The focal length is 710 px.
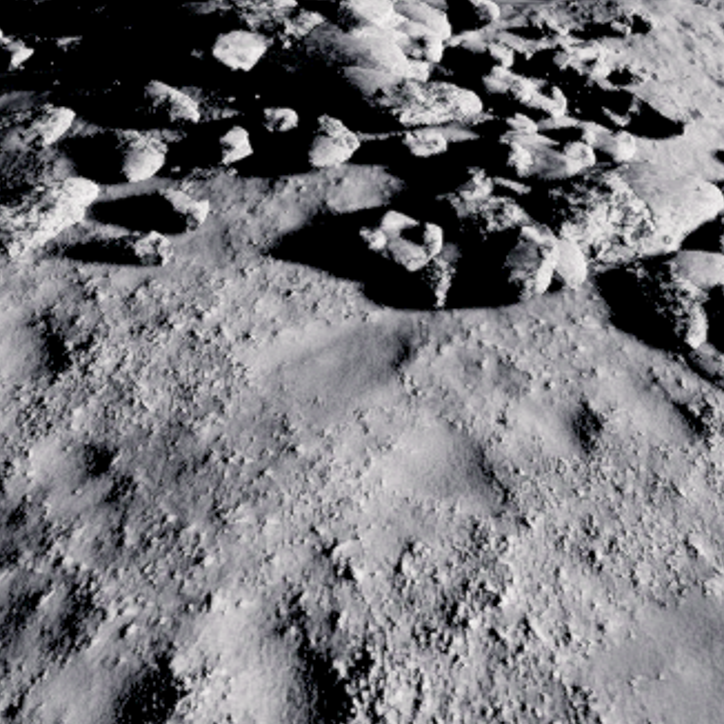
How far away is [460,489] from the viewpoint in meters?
5.61

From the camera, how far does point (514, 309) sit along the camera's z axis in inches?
298

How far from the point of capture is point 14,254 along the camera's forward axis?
8108mm

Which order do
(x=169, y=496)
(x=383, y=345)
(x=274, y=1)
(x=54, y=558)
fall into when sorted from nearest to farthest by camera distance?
(x=54, y=558)
(x=169, y=496)
(x=383, y=345)
(x=274, y=1)

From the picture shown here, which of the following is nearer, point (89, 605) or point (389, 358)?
point (89, 605)

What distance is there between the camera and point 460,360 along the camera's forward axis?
274 inches

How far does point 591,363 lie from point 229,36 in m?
7.35

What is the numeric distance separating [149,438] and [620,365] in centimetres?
440

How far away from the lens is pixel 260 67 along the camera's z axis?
1109 centimetres

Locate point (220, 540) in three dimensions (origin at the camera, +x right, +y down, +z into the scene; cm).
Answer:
(-99, 132, 522)

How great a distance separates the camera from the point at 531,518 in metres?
5.38

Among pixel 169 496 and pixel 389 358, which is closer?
pixel 169 496

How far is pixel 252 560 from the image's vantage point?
5.04 metres

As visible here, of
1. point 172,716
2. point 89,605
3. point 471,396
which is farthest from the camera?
point 471,396

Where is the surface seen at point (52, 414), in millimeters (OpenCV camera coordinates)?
(-2531, 495, 6438)

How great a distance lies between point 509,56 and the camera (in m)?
12.2

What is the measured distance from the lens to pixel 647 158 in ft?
34.1

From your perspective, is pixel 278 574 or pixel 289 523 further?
pixel 289 523

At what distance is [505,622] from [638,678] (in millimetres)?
958

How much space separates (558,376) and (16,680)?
16.2 feet

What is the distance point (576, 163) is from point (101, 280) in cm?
584

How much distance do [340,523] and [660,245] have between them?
5.52 meters

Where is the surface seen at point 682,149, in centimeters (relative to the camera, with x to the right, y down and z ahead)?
(495, -320, 1079)
